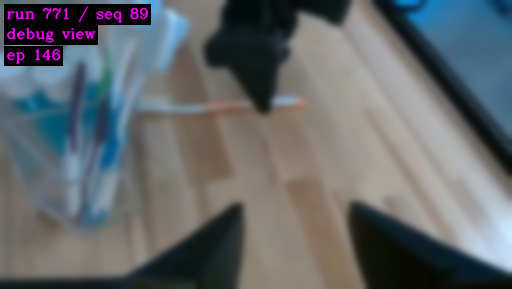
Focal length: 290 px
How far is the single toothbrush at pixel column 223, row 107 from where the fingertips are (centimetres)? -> 22.9
